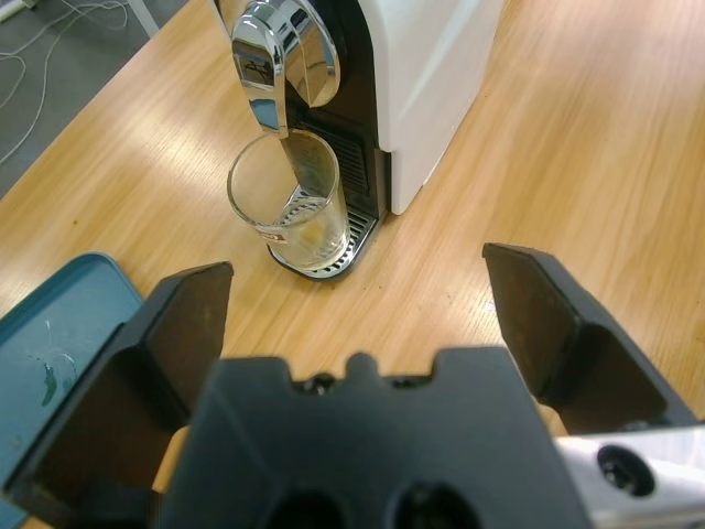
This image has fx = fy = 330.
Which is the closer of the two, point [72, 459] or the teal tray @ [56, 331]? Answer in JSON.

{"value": "point [72, 459]"}

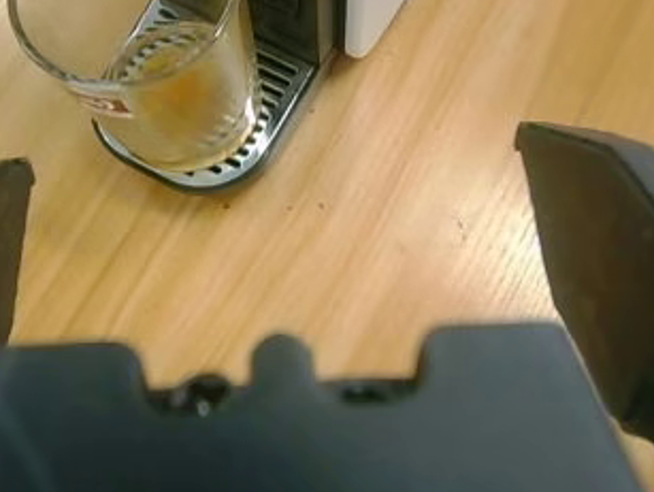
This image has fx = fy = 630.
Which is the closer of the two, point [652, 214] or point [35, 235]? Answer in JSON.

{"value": "point [652, 214]"}

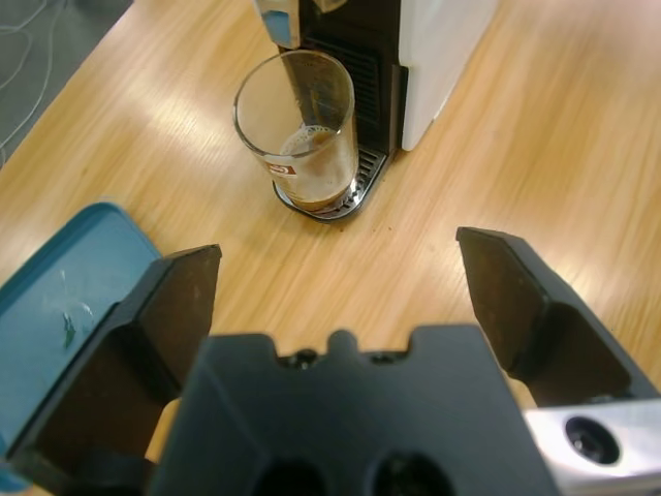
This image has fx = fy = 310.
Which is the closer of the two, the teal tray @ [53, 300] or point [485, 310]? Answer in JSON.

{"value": "point [485, 310]"}

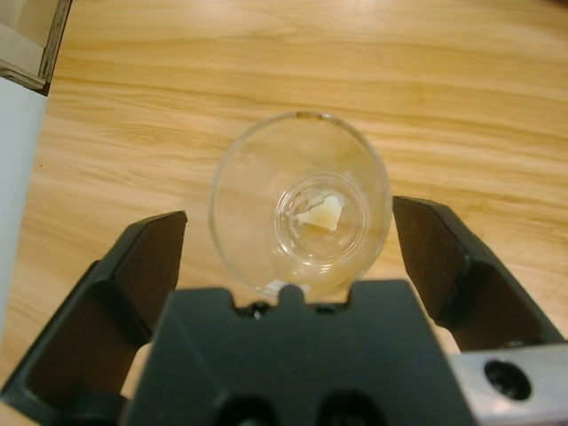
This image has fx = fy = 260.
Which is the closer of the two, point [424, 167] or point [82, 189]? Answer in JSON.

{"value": "point [424, 167]"}

